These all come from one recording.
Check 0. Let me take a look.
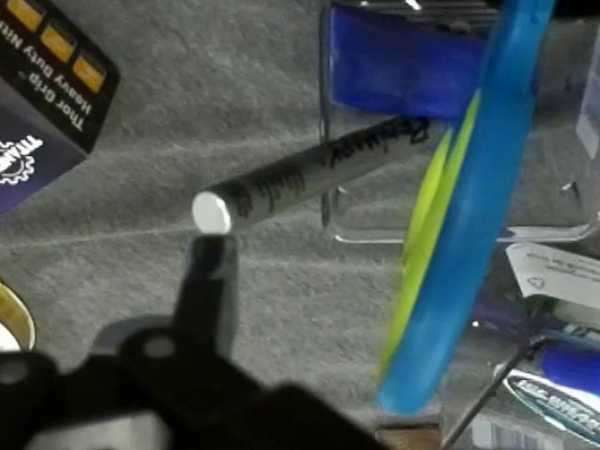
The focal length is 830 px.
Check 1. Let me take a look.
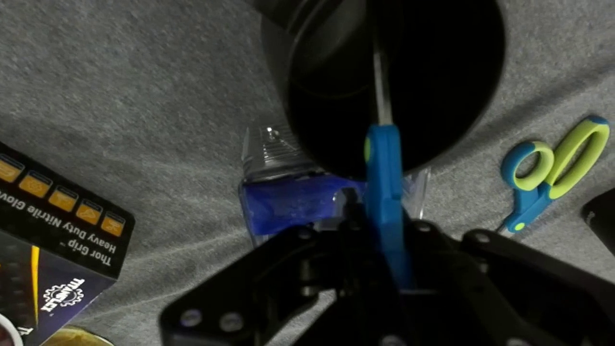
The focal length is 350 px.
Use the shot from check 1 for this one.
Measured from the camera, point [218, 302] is 8.8 centimetres away.
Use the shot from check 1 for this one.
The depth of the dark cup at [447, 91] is 15.9 centimetres.
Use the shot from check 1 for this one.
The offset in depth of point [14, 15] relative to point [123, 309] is -13.5 centimetres.
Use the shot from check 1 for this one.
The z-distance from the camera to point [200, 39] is 20.3 centimetres.
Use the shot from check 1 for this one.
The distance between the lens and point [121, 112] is 21.9 centimetres.
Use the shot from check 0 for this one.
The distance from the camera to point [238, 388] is 10.9 centimetres.
